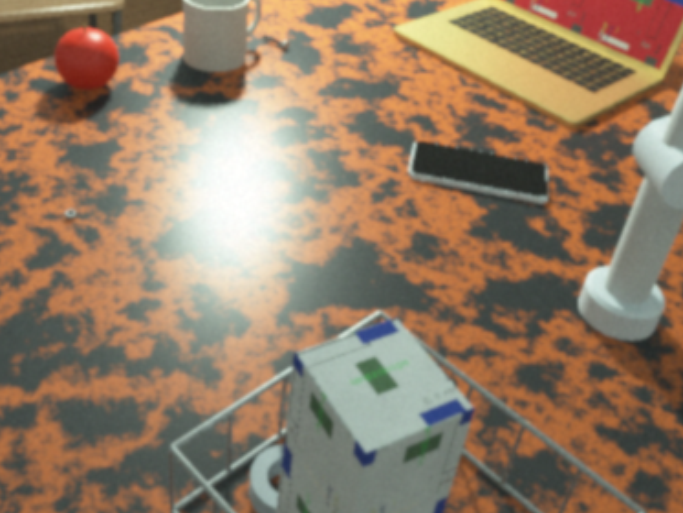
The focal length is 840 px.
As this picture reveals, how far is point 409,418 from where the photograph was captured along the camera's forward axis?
450 mm

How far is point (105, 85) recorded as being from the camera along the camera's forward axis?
106.0cm

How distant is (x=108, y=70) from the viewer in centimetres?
102.0

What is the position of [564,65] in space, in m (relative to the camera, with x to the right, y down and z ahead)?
(0.318, -0.274, 1.212)

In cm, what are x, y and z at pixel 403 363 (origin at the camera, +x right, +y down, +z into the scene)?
(3.4, 5.9, 47.9)

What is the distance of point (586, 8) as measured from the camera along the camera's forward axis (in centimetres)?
126.3

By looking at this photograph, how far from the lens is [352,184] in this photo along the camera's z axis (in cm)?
95.2

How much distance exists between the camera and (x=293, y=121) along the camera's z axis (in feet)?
3.416

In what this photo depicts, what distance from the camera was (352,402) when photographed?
0.454 metres

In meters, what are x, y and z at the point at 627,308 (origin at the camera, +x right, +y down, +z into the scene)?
(0.257, 0.046, 0.790)

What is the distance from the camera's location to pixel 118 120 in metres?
1.001

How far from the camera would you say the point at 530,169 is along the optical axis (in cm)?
100.0
